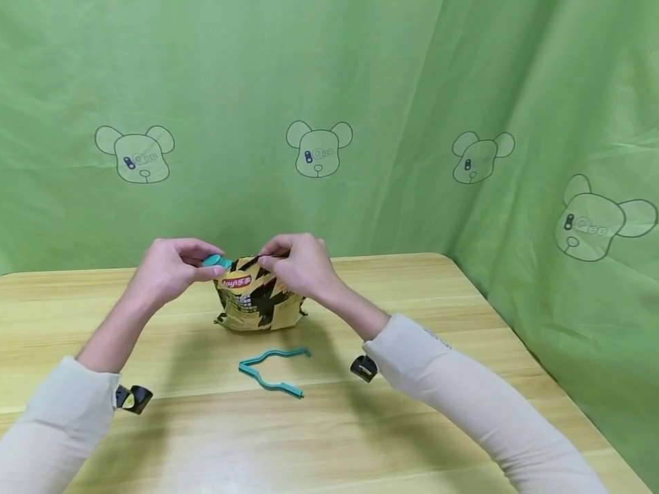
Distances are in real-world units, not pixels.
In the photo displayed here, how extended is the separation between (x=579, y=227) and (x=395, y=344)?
0.35 metres

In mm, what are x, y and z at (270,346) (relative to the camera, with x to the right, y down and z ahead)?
(-102, 189, 559)

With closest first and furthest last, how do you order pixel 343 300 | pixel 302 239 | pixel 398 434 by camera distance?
pixel 343 300, pixel 302 239, pixel 398 434

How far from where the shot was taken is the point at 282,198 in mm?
656

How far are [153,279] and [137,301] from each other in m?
0.03

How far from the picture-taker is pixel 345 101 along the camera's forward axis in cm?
56.5

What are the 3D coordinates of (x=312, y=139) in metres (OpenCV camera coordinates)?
(-0.031, -0.214, 0.592)

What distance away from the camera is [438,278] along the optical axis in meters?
0.77

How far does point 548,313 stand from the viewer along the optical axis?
1.886 ft

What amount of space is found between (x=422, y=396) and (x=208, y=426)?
11.67 inches

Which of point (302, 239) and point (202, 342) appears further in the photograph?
point (202, 342)

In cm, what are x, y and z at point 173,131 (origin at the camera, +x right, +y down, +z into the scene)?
(-26.0, -21.5, 52.3)

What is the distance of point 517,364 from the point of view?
2.019 ft

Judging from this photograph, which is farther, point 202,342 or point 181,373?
point 202,342

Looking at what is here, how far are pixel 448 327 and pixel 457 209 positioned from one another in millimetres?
290

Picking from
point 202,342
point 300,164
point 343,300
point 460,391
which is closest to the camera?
point 460,391

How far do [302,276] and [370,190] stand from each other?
1.230 ft

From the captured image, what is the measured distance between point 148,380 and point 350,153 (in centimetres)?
54.6

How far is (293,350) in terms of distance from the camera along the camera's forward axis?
552 mm

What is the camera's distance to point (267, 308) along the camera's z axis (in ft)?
1.70

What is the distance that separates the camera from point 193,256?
427 mm

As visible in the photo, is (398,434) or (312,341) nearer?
(398,434)

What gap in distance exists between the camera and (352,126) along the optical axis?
59.8 cm
